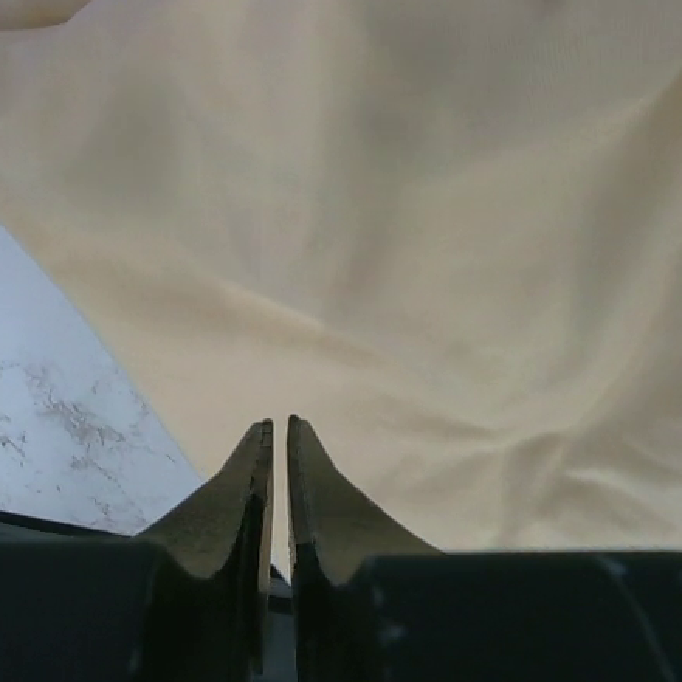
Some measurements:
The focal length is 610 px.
The left/right displacement of the pale yellow-cream cloth t-shirt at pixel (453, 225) relative to the tool tip is 4.3 centimeters to the right.
The distance between the lens and the pale yellow-cream cloth t-shirt is 14.8 centimeters.
